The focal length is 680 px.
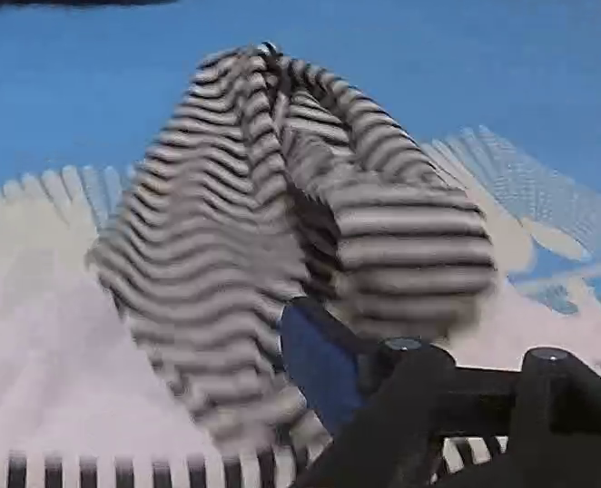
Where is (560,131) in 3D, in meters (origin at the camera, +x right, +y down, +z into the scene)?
(0.262, -0.099, 0.628)

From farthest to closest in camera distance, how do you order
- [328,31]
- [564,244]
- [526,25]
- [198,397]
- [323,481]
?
[526,25]
[328,31]
[564,244]
[198,397]
[323,481]

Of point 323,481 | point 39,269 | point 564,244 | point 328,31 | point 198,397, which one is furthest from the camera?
point 328,31

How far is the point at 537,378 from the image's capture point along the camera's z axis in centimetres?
9.4

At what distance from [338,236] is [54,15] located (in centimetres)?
43.9

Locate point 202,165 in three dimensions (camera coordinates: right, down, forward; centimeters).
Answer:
(-6.4, -5.2, 44.0)

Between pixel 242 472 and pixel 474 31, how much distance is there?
0.645 m

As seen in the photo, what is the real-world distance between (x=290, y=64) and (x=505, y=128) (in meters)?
0.225

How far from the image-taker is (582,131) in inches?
25.15

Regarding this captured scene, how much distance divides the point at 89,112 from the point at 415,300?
0.297 m

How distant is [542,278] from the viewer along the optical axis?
0.458 m

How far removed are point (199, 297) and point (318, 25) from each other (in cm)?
43.9

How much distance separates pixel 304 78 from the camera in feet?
1.667

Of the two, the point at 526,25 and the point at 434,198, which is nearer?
the point at 434,198

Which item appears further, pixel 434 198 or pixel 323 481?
pixel 434 198

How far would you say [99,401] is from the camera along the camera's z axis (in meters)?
0.308

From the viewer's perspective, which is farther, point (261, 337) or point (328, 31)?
point (328, 31)

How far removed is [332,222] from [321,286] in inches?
1.55

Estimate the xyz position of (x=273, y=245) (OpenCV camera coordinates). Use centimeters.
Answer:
(-1.6, 0.1, 39.4)

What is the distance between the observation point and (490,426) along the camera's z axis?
3.75 inches

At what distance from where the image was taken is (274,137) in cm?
44.5

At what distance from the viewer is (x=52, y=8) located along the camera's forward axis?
0.615 metres

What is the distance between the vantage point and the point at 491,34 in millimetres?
783
